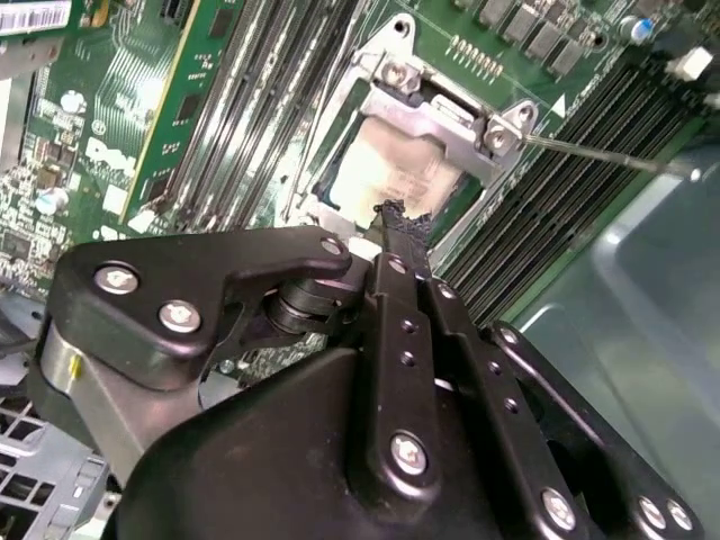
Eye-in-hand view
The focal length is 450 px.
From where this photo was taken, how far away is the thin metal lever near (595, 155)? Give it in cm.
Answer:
13.1 cm
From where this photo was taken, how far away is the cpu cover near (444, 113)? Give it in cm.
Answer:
15.5 cm
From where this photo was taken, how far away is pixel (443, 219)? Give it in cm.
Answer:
18.9 cm
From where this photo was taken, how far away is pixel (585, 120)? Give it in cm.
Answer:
16.5 cm
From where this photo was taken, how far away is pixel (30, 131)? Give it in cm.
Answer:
17.3 cm
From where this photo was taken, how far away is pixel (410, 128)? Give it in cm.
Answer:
15.9 cm
